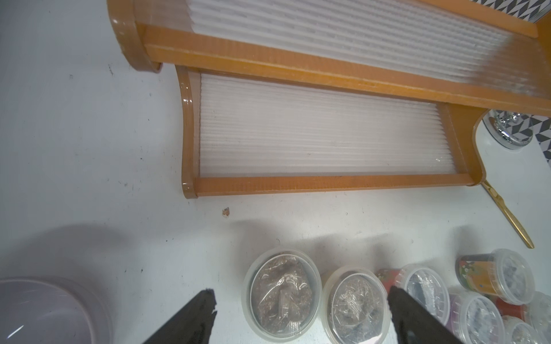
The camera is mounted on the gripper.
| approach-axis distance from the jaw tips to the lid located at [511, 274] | 13.0cm. |
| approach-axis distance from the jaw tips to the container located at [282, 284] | 6.8cm. |
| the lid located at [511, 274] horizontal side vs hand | Right. |
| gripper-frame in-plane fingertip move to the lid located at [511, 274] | Right 31.6cm, then down 14.3cm. |
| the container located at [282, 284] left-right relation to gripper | Left. |
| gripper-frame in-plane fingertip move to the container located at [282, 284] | Left 1.1cm, then down 8.3cm. |
